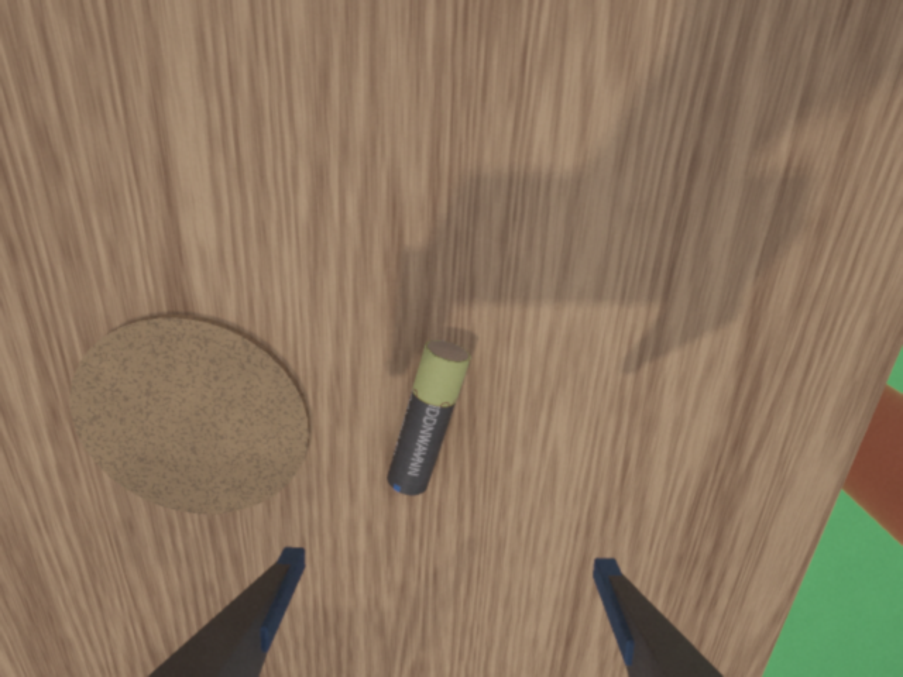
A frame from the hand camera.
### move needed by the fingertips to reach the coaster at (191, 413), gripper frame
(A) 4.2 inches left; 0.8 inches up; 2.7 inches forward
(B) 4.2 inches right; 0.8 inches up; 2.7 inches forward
(A) 4.2 inches left; 0.8 inches up; 2.7 inches forward

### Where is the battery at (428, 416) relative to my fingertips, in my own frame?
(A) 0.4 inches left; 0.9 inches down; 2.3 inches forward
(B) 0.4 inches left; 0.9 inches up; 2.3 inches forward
(B) 0.4 inches left; 0.9 inches up; 2.3 inches forward

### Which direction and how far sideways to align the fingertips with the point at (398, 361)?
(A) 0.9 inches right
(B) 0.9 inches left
(B) 0.9 inches left

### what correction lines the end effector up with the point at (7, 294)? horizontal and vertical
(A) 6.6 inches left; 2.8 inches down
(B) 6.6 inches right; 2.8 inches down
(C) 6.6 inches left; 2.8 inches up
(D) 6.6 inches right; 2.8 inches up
(C) 6.6 inches left; 2.8 inches up

